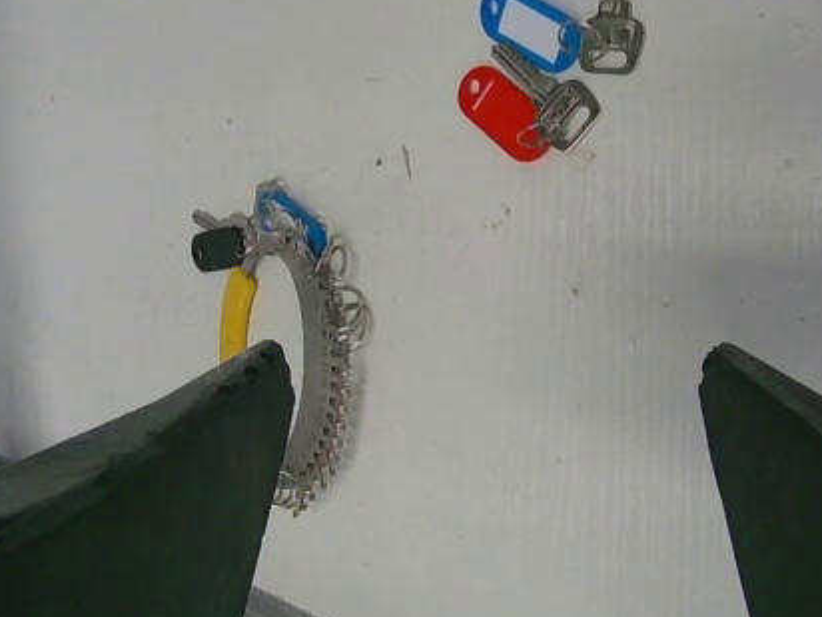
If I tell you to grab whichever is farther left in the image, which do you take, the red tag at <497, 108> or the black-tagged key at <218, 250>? The black-tagged key.
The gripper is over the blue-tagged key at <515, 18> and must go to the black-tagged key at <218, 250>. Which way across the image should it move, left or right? Left.
